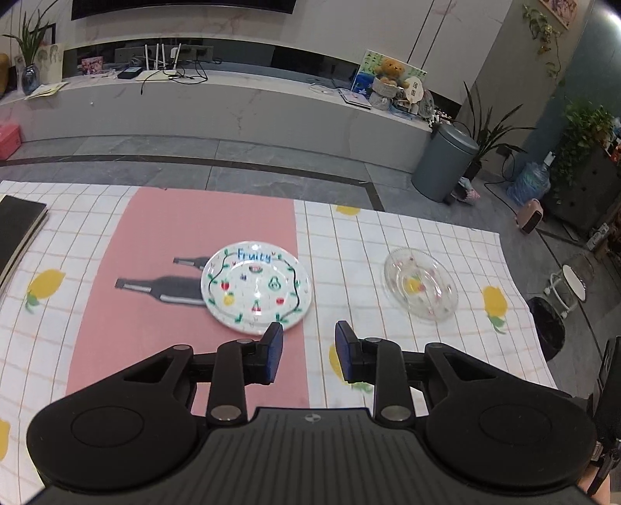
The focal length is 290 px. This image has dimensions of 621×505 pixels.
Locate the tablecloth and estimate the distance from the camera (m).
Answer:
(155, 241), 0.382 m

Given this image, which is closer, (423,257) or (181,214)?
(181,214)

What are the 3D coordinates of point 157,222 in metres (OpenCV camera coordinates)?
(-0.240, -0.057, 0.406)

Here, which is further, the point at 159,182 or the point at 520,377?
the point at 159,182

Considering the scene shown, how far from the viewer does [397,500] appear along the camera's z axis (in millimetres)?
34

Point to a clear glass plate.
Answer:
[420,285]

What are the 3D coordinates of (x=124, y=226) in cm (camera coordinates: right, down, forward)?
(-29.1, -5.2, 38.1)

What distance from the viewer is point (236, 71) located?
4.173 feet

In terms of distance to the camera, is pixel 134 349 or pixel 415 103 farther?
pixel 415 103

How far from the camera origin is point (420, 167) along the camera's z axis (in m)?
1.475

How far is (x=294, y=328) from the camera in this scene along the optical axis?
1.177ft

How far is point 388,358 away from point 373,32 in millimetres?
1639

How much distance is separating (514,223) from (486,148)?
0.593 metres

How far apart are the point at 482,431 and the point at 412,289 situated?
1.397ft

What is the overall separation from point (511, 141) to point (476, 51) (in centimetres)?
78.9

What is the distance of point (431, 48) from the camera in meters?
1.203

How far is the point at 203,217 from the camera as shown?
43.9 cm

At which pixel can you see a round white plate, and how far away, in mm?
[255, 287], 374 mm

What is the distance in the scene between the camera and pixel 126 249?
0.359m

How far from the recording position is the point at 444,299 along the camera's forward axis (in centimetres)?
45.6
